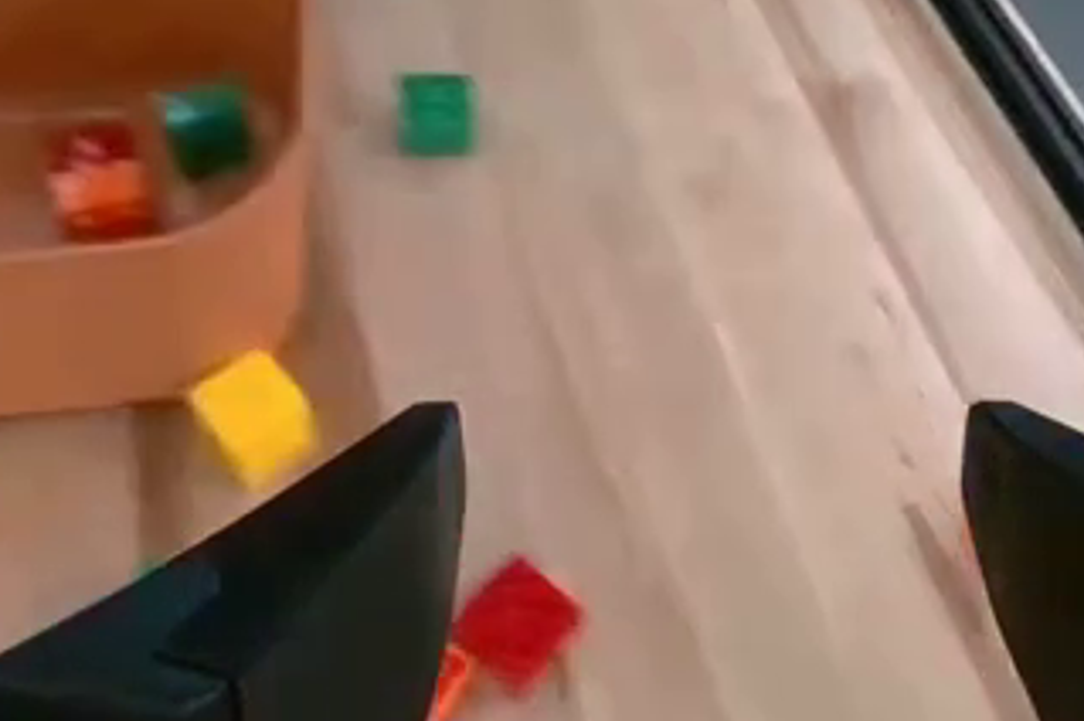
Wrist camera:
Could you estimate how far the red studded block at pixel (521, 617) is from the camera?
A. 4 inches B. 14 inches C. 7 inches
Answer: B.
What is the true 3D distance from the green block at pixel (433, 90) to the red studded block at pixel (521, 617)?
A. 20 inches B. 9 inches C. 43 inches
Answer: B.
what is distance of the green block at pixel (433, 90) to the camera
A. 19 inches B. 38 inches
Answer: A.
